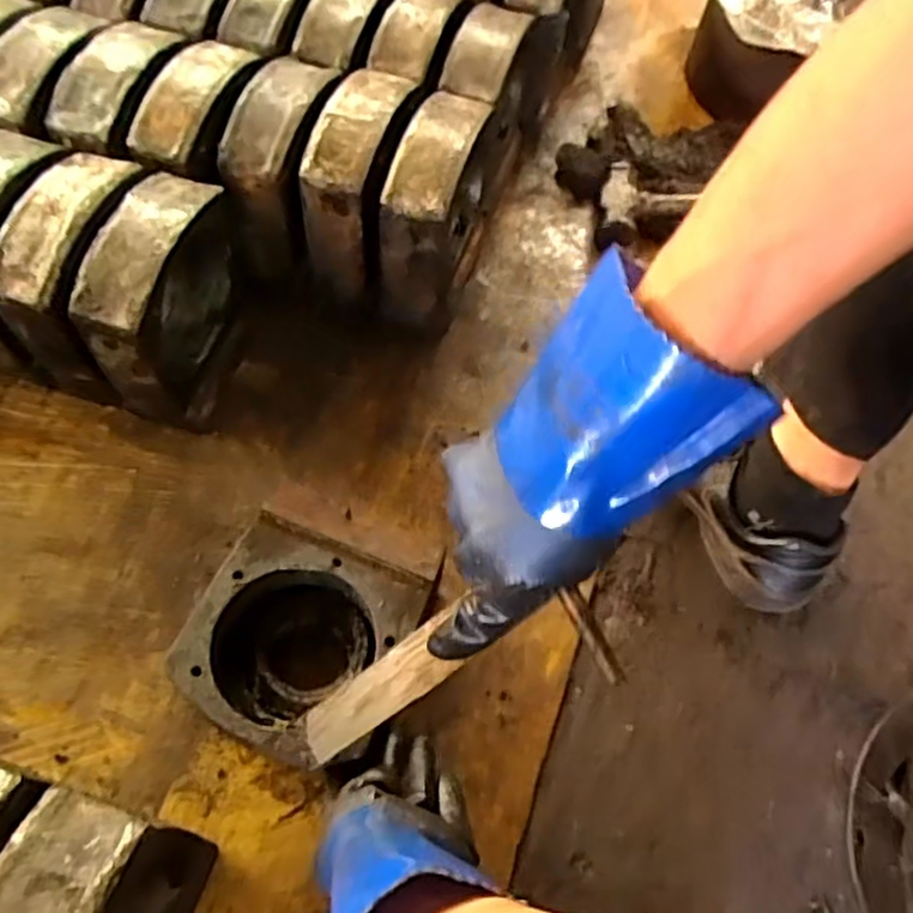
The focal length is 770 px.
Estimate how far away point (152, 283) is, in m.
0.654
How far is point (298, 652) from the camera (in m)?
0.550
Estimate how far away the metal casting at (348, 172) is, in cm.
75.9
